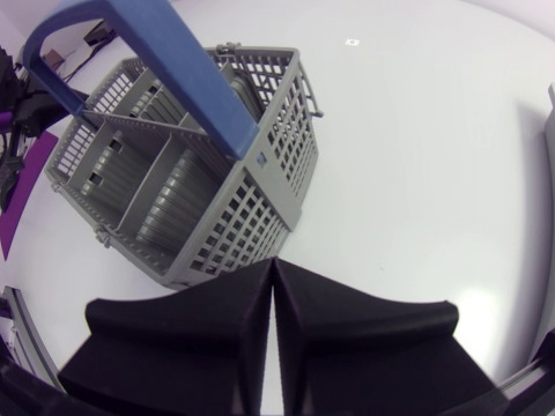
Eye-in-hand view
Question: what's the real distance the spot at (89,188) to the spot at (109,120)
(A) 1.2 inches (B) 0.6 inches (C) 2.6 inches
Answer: (C)

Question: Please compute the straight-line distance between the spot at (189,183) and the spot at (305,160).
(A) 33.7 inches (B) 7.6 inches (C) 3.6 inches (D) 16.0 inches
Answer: (C)

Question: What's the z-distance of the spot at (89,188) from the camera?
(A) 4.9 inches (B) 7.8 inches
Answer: (B)

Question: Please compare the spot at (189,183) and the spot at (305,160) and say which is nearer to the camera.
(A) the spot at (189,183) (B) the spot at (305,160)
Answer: (A)

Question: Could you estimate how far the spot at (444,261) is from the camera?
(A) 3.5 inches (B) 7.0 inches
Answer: (B)

